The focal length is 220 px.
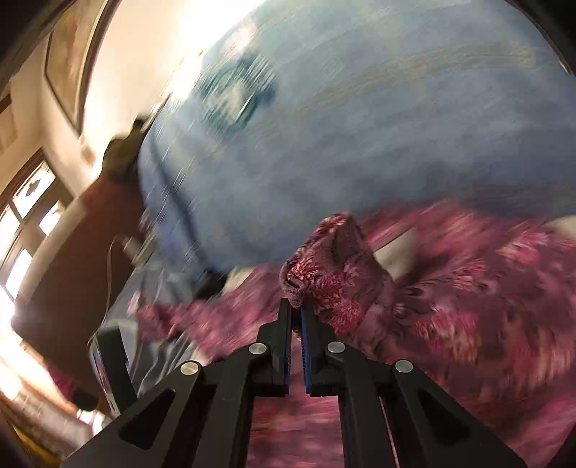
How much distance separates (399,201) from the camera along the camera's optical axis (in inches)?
9.24

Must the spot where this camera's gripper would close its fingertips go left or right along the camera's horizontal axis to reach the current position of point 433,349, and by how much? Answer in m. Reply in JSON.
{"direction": "right", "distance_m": 0.136}

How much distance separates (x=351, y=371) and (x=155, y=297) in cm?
60.2

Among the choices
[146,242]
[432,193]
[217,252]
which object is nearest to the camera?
[432,193]

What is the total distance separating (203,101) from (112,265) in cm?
57.3

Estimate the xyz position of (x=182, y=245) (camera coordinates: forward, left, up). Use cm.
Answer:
(53.8, 28.5, -0.1)

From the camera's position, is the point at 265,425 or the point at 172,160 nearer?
the point at 265,425

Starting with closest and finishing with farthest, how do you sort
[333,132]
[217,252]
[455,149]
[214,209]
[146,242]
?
[455,149] → [333,132] → [214,209] → [217,252] → [146,242]

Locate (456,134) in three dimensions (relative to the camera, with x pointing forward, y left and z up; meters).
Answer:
(0.160, -0.172, 0.115)

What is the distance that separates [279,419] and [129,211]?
0.768 m

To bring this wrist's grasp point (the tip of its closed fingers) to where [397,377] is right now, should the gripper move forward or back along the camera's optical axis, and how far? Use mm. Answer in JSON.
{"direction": "back", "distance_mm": 72}

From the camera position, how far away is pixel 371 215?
0.263 meters

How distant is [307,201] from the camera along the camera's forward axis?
30.3 cm

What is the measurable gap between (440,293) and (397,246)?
0.076 metres

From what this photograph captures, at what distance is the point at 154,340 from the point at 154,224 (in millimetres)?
371

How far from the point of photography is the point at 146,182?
1.758 ft

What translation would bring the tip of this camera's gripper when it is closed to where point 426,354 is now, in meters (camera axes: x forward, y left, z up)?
(0.035, -0.129, -0.068)

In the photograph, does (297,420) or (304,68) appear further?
(304,68)

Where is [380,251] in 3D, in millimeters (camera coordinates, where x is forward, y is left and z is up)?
(254, -108, -8)

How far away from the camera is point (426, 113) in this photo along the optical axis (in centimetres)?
16.9

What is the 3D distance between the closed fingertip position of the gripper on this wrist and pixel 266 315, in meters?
0.193

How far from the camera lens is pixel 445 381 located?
0.133 m

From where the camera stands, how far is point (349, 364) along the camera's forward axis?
0.065 metres

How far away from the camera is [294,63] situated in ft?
0.685

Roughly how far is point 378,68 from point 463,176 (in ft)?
0.486

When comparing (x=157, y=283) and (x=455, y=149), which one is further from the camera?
(x=157, y=283)

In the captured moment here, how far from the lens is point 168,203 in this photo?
50.5cm
